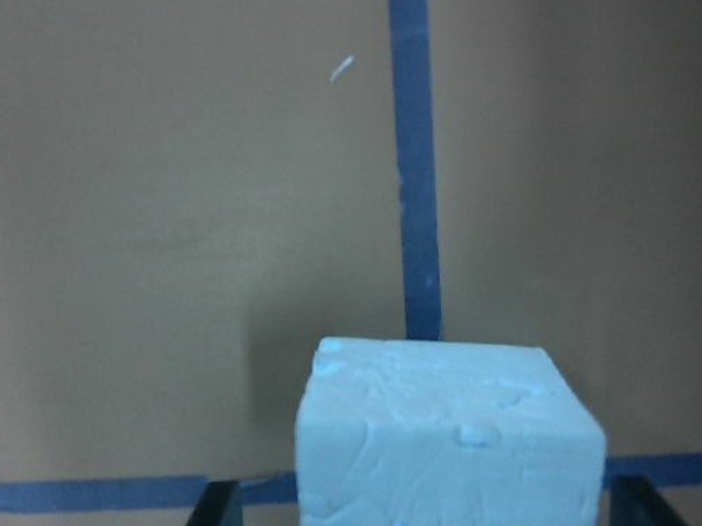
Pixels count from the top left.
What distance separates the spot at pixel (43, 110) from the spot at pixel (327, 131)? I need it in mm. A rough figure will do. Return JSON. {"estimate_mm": 75}
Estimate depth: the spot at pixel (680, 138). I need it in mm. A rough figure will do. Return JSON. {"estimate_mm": 165}
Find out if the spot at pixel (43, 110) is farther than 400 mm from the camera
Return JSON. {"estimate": false}
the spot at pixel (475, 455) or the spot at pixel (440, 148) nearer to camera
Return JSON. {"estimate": "spot at pixel (475, 455)"}
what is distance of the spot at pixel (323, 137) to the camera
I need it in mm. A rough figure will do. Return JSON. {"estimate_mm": 171}
